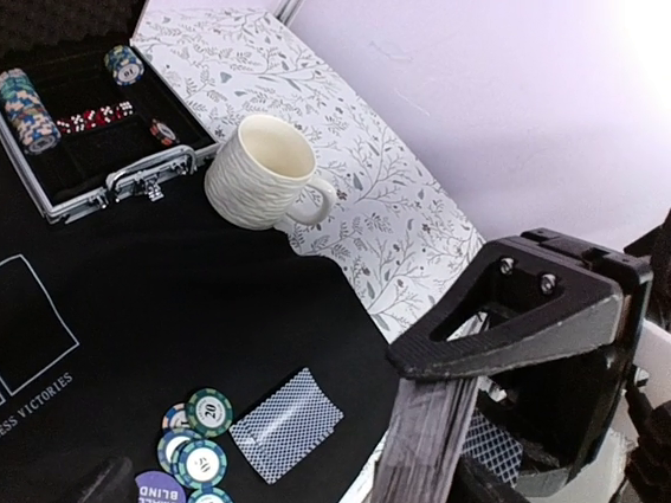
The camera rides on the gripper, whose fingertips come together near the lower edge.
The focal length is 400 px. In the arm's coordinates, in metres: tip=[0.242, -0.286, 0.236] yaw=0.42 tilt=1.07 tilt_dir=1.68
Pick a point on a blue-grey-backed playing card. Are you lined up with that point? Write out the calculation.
Blue-grey-backed playing card: pixel (296, 419)
Going straight down, the gripper lands at: (144, 484)
Offset right in the image ≈ 0.131 m
Offset up in the image ≈ 0.068 m
Image right, in the arm's axes = (cos(yaw), sin(yaw)) = (cos(0.42), sin(0.42)) = (0.913, 0.408)
Image up, in the arm's axes = (-sin(yaw), cos(yaw)) = (-0.408, 0.913)
Move = offset right * image right + offset up * image up = 0.131 * (0.913, 0.408) + 0.068 * (-0.408, 0.913) = (0.092, 0.116) m
New position = tip + move = (0.242, -0.286) + (0.092, 0.116) = (0.334, -0.170) m
Distance to move = sqrt(0.092^2 + 0.116^2) = 0.148 m
Lined up (within 0.02 m)? 0.148 >= 0.02, so no
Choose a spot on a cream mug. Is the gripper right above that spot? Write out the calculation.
Cream mug: pixel (262, 171)
Going straight down, the gripper lands at: (144, 484)
Offset right in the image ≈ 0.051 m
Offset up in the image ≈ 0.266 m
Image right, in the arm's axes = (cos(yaw), sin(yaw)) = (cos(0.42), sin(0.42)) = (0.913, 0.408)
Image up, in the arm's axes = (-sin(yaw), cos(yaw)) = (-0.408, 0.913)
Move = offset right * image right + offset up * image up = 0.051 * (0.913, 0.408) + 0.266 * (-0.408, 0.913) = (-0.062, 0.264) m
New position = tip + move = (0.242, -0.286) + (-0.062, 0.264) = (0.180, -0.022) m
Distance to move = sqrt((-0.062)^2 + 0.264^2) = 0.271 m
Lined up (within 0.02 m)? 0.271 >= 0.02, so no
